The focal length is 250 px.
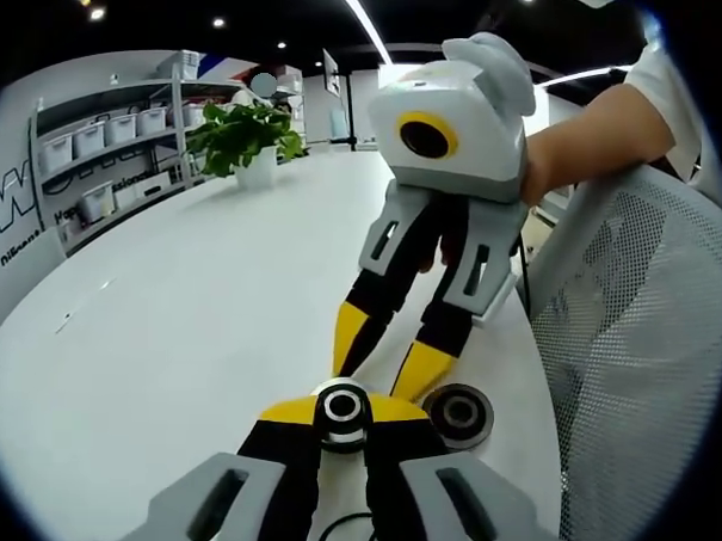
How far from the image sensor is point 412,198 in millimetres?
149

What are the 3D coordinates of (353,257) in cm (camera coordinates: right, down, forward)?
(-0.8, -1.5, 29.7)

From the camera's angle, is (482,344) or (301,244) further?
(301,244)

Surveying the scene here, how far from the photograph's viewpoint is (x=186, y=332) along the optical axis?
188mm

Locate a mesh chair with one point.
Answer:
[645,350]

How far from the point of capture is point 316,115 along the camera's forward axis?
469.5cm

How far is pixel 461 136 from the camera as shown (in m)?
0.090

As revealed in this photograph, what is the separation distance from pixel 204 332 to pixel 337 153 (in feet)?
5.485

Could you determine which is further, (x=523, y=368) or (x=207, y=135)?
(x=207, y=135)

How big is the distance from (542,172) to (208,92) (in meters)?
3.479

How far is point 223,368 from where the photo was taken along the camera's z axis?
158mm

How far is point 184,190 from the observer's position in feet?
6.551

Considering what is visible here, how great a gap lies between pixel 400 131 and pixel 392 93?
19mm

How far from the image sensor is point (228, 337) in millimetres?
186

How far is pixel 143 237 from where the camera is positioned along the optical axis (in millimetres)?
458

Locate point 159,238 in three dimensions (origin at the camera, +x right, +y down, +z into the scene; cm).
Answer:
(-44.8, -7.8, 42.9)

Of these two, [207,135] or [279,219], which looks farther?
[207,135]

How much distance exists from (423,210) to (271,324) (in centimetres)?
15.0
